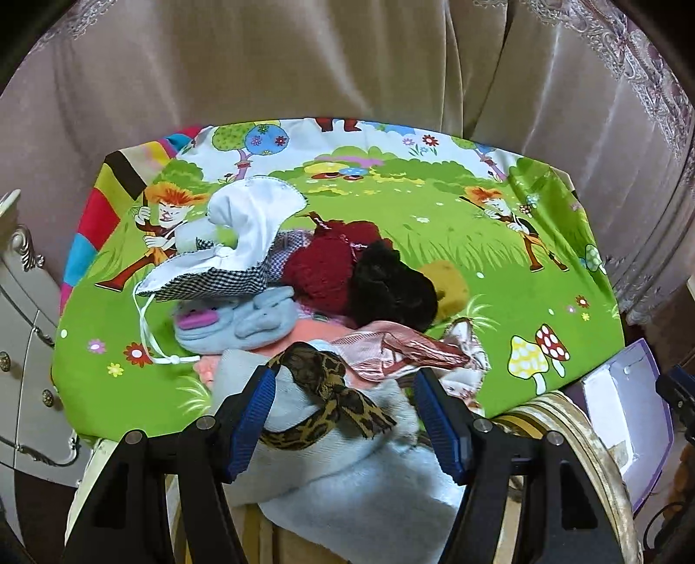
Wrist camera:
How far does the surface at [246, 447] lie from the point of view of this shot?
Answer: I'd estimate 0.074 m.
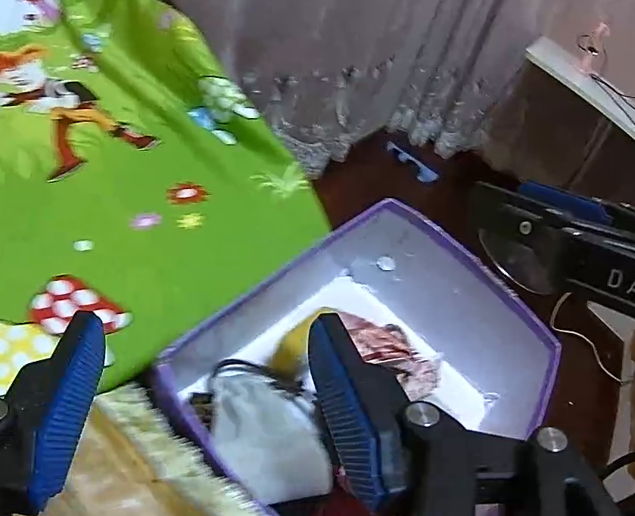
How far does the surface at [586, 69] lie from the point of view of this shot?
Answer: I'd estimate 1.225 m.
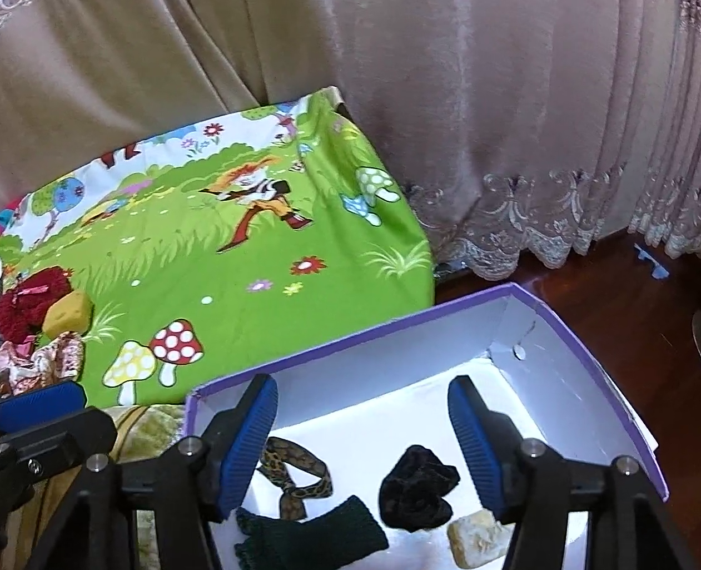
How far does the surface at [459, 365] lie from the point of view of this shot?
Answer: I'd estimate 0.356 m.
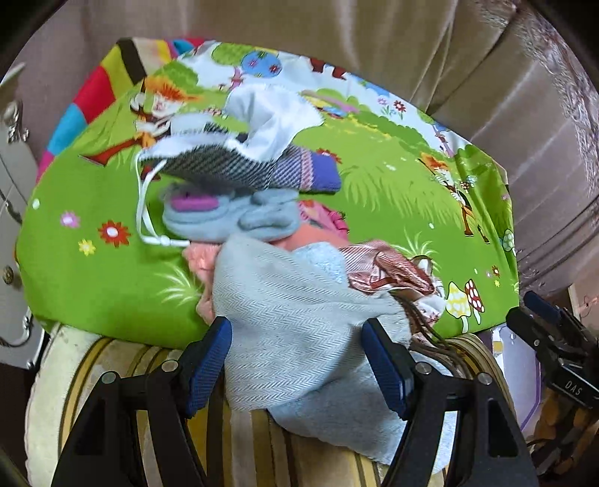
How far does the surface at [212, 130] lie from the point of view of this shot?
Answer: I'd estimate 0.158 m.
